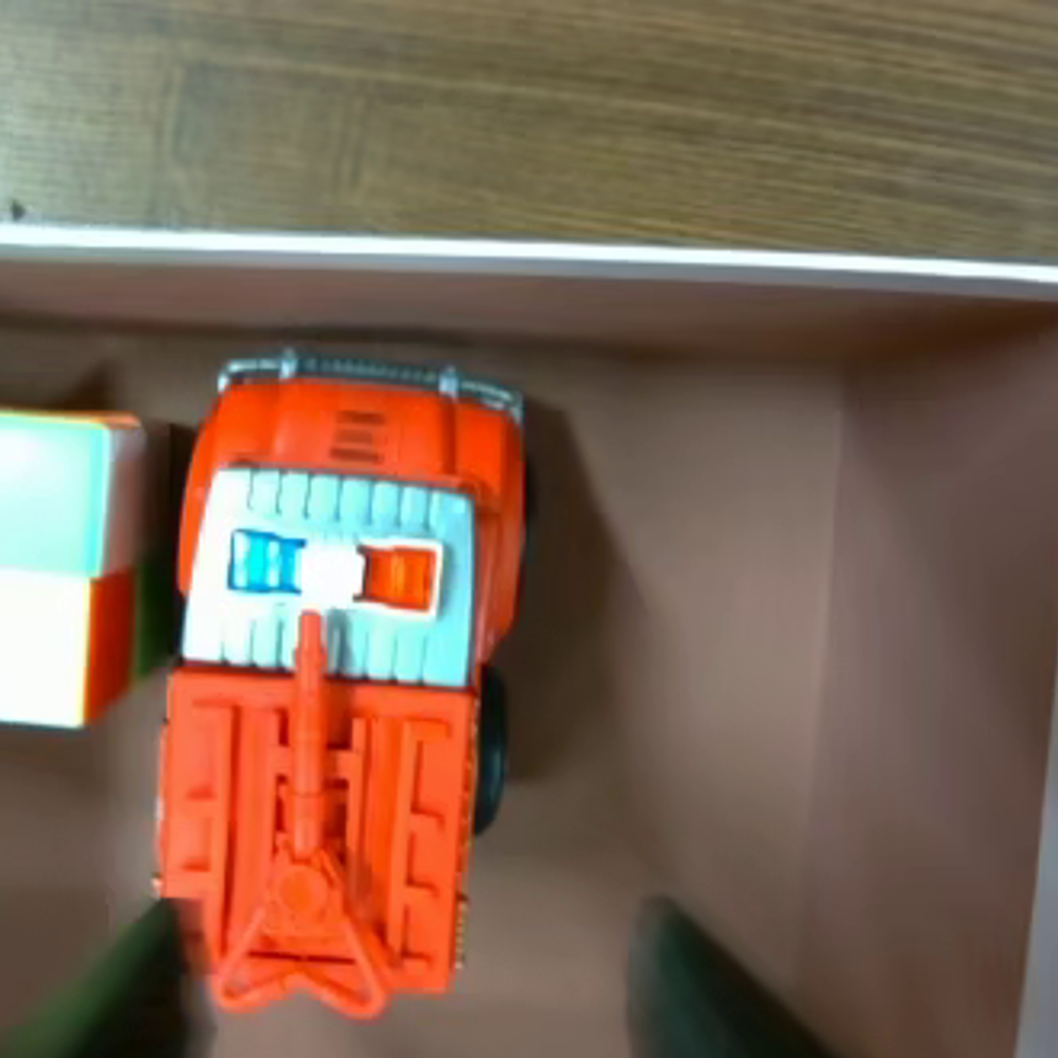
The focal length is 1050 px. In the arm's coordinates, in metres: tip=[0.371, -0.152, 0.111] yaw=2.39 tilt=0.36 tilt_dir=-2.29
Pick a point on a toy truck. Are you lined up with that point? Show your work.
Toy truck: pixel (335, 742)
Spot straight below the gripper: (422, 797)
Gap right in the picture ~ -0.011 m
Gap up in the picture ~ 0.007 m
Picture right, in the arm's axes = (cos(yaw), sin(yaw)) = (cos(2.39), sin(2.39)) = (-0.731, 0.683)
Picture up, in the arm's axes = (-sin(yaw), cos(yaw)) = (-0.683, -0.731)
Move = gap right * picture right + gap up * picture up = -0.011 * (-0.731, 0.683) + 0.007 * (-0.683, -0.731) = (0.003, -0.013) m
Goal = tip + move = (0.371, -0.152) + (0.003, -0.013) = (0.374, -0.165) m
Distance to move = sqrt(0.003**2 + (-0.013)**2) = 0.013 m
Lined up (within 0.02 m)? 0.013 < 0.02, so yes
